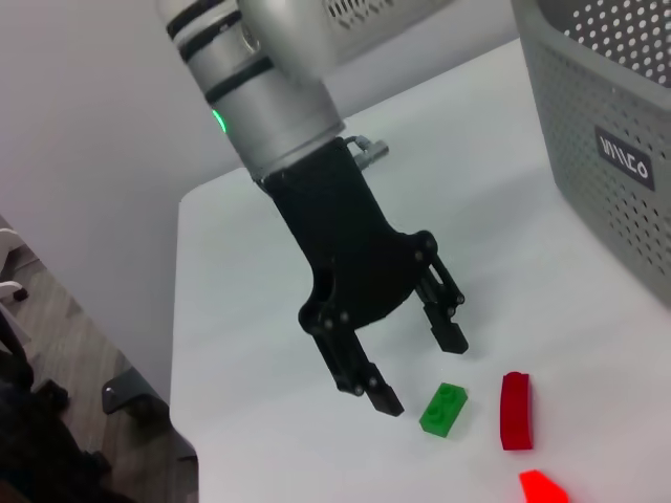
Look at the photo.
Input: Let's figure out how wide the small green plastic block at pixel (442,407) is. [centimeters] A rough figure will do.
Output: About 2 centimeters across.
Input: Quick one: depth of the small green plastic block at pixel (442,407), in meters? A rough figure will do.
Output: I'd say 0.38 meters.
